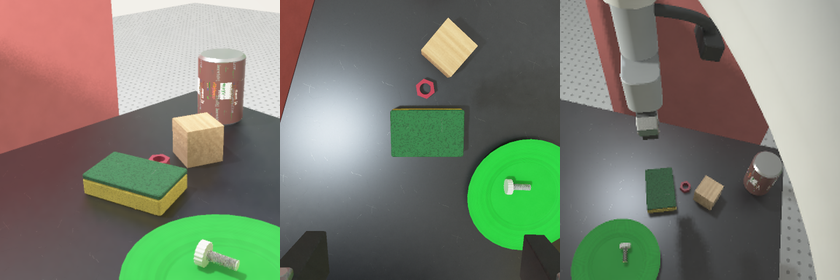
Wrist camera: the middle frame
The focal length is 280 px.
Question: Give me the depth of the bolt at column 515, row 186.
Options: 17.2 inches | 44.9 inches | 27.8 inches | 72.6 inches
Answer: 17.2 inches

Question: I'd like the distance from the camera to the sponge at column 427, row 132.
Options: 16.3 inches | 3.8 inches | 6.2 inches | 10.1 inches
Answer: 16.3 inches

Question: Work out how far the sponge at column 427, row 132 is from the bolt at column 515, row 186.
Options: 11.1 inches | 6.4 inches
Answer: 6.4 inches

Question: How much distance separates the camera from the plate at column 526, row 207?
Options: 37.4 inches | 18.1 inches
Answer: 18.1 inches

Question: distance from the spot at column 430, row 228 to the plate at column 526, row 207?
Options: 3.4 inches | 12.0 inches | 6.4 inches
Answer: 6.4 inches

Question: which of the spot at column 430, row 228 and the cube at column 448, row 48 does the camera see from farther away
Options: the spot at column 430, row 228 | the cube at column 448, row 48
Answer: the spot at column 430, row 228

Question: Determine whether the nut at column 429, row 93 is located at a distance greater than 8 inches from the camera.
Options: Yes | No
Answer: Yes

Question: How far into the scene is the spot at column 317, row 200, counting from the camera?
Options: 27.7 inches | 41.7 inches | 18.3 inches | 62.9 inches
Answer: 18.3 inches

